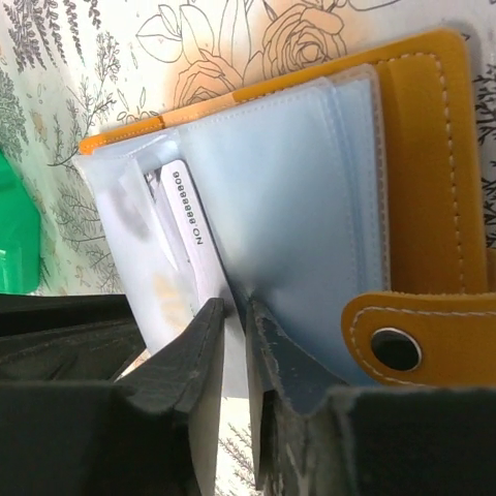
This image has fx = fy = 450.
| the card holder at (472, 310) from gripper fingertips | 3 inches |
